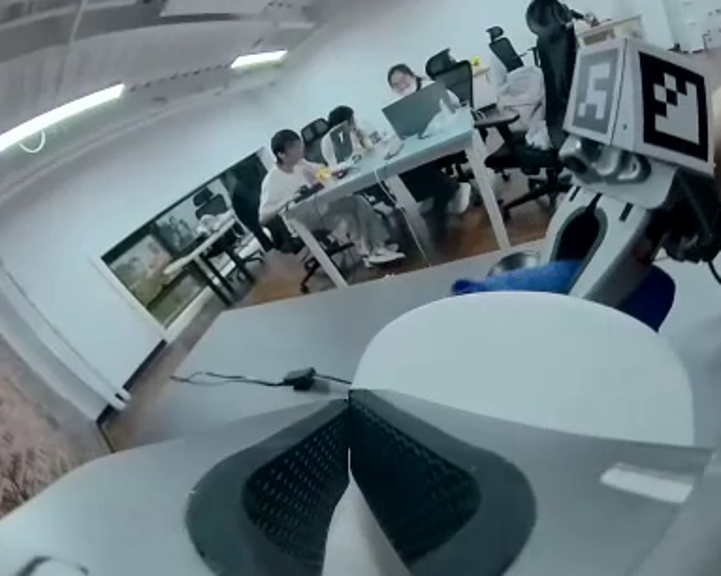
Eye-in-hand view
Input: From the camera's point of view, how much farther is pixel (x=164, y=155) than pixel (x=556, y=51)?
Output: 2.26m.
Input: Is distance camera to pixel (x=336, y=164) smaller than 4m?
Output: yes
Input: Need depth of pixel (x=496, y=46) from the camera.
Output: Maybe 2.75m.
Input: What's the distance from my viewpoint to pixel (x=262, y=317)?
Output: 0.73m, roughly.
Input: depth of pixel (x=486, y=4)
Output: About 2.44m.
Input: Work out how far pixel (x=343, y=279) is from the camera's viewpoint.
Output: Somewhere near 2.05m.
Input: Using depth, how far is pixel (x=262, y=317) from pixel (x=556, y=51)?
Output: The distance is about 1.58m.
